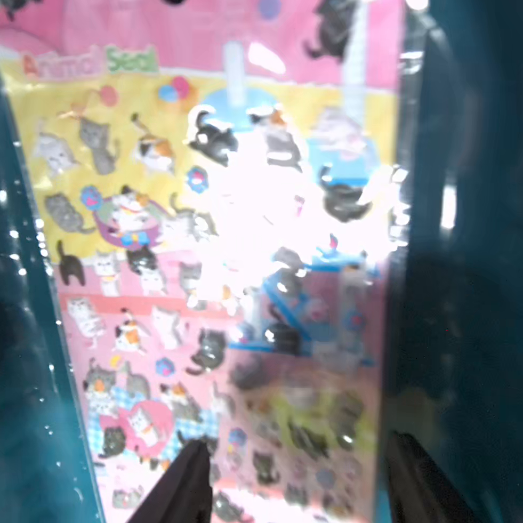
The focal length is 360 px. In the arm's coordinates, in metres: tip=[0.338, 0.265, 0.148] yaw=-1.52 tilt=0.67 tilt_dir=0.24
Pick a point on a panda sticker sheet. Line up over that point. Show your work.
Panda sticker sheet: pixel (200, 69)
Going straight down, the gripper lands at: (312, 438)
Gap right in the image ≈ -0.021 m
Gap up in the image ≈ 0.087 m
Image right, in the arm's axes = (cos(yaw), sin(yaw)) = (cos(-1.52), sin(-1.52)) = (0.051, -0.999)
Image up, in the arm's axes = (-sin(yaw), cos(yaw)) = (0.999, 0.051)
Move = gap right × image right + gap up × image up = -0.021 × (0.051, -0.999) + 0.087 × (0.999, 0.051) = (0.086, 0.025) m
Target = tip + move = (0.338, 0.265) + (0.086, 0.025) = (0.424, 0.290) m
Distance to move = √(0.086² + 0.025²) = 0.090 m
Lined up before moving (within 0.02 m)? 0.090 ≥ 0.02, so no
